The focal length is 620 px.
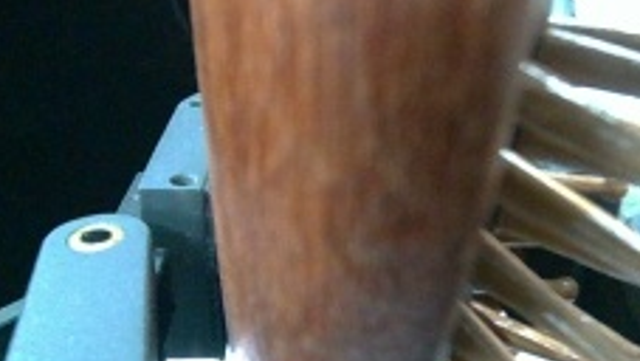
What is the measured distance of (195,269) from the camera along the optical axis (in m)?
0.091

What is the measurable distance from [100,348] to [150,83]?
1.314 meters

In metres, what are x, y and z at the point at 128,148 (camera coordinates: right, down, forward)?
(-0.408, -0.070, 1.295)

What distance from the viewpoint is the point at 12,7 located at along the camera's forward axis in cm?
109.3

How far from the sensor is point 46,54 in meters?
1.152

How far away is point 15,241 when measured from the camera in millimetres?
1186

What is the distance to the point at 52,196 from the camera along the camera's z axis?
3.971 feet

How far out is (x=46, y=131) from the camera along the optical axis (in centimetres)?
118.0

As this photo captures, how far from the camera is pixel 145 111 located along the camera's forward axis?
130.7cm

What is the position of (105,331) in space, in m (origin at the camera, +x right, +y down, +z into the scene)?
(-0.022, 0.015, 0.062)

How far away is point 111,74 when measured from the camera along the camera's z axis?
1243 millimetres

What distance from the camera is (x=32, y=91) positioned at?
3.766 ft

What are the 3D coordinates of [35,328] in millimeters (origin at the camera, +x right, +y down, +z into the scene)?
(-29, 15, 62)
